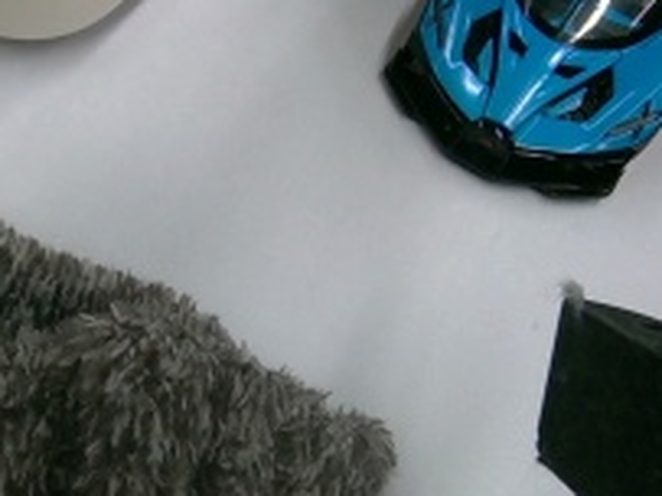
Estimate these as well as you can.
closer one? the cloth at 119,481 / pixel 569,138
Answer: the cloth at 119,481
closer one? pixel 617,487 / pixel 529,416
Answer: pixel 617,487
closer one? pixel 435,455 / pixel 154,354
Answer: pixel 154,354
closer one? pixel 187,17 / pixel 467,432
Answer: pixel 467,432
